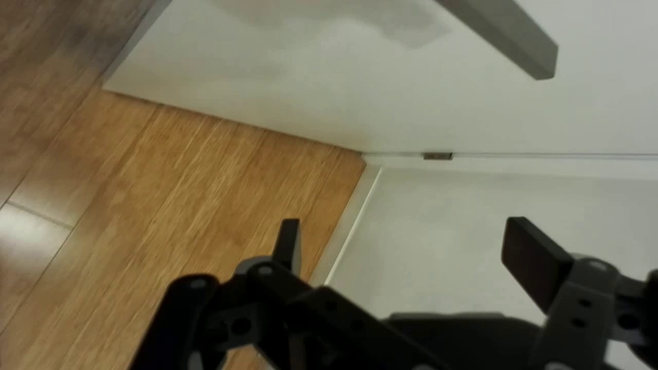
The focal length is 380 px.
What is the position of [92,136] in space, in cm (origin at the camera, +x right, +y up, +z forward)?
(-57.4, 12.0, 90.6)

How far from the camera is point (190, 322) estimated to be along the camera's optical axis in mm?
92

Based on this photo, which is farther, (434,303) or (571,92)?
(434,303)

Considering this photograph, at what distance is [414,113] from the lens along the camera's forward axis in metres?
0.83

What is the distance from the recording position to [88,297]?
36.05 inches

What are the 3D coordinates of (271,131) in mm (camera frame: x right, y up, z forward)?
(-189, 173, 1174)

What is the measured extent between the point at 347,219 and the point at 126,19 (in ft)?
2.83

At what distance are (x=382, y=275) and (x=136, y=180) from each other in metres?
0.71

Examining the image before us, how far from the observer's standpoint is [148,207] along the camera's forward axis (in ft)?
3.22

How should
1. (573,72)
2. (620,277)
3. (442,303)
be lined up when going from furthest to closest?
(442,303), (573,72), (620,277)

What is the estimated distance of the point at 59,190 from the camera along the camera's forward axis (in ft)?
2.86

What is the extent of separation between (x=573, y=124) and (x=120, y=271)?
1.06 metres

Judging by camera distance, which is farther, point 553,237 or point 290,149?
point 290,149

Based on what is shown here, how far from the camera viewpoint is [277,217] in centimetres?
120.4

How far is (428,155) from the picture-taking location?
110.8 centimetres

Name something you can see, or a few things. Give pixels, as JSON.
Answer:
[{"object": "lever handle", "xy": [504, 35]}]

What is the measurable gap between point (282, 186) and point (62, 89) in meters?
0.62

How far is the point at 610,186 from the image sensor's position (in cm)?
78.9
